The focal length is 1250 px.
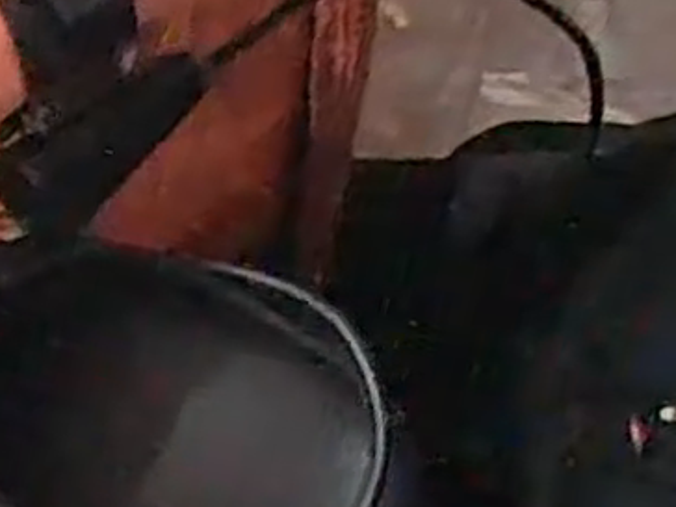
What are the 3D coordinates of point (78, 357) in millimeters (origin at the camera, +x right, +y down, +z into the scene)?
(-82, 33, 390)

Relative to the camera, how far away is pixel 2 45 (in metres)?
0.33

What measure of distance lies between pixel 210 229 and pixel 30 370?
0.379 feet

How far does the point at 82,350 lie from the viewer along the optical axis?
0.39 meters

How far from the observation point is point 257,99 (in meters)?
0.47

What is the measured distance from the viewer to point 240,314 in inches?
15.91

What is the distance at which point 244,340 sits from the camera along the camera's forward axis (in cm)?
40.6

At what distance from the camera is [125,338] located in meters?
0.39

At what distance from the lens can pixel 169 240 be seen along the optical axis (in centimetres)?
47.1

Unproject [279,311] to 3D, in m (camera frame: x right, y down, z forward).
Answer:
(-0.019, 0.019, 0.407)

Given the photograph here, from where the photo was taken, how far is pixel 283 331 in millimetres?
409

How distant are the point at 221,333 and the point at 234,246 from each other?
0.09 m

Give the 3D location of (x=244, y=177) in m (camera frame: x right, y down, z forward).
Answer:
(-0.036, -0.029, 0.482)

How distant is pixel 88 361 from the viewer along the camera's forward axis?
0.39 metres
